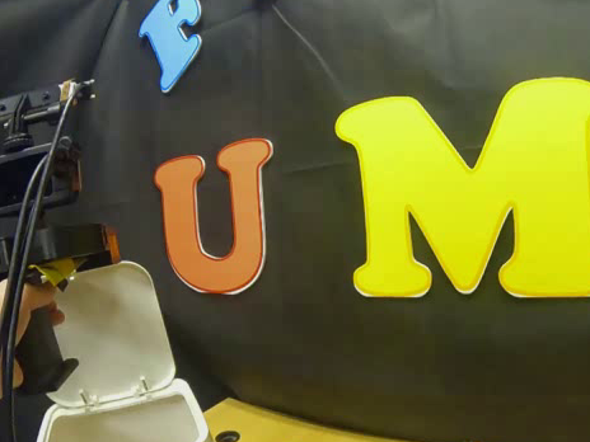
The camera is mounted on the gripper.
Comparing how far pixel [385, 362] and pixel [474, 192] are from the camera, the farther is pixel [385, 362].
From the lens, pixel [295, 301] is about 26.6 inches away.
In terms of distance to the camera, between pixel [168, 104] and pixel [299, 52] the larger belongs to pixel [168, 104].
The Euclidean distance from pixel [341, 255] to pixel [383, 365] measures 8.3 inches.
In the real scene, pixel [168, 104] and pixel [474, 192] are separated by 26.5 inches, point to point.
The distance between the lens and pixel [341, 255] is 24.1 inches.
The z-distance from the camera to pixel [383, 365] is 23.5 inches.
